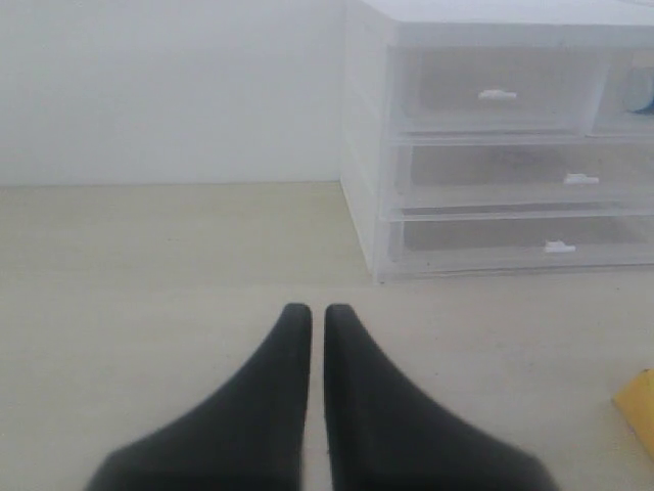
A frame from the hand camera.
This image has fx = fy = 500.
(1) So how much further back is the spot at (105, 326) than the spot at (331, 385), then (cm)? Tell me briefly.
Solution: 32.5 cm farther.
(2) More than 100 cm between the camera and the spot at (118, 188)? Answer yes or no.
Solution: no
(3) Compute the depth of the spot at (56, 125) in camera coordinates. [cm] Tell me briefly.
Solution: 61.3 cm from the camera.
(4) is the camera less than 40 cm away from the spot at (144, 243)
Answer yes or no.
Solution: no
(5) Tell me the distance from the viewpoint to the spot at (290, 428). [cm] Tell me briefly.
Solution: 6.6 cm from the camera.
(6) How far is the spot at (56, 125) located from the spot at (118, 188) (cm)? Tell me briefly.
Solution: Just about 10.2 cm.
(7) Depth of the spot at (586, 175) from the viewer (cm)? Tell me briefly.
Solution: Around 46.3 cm.
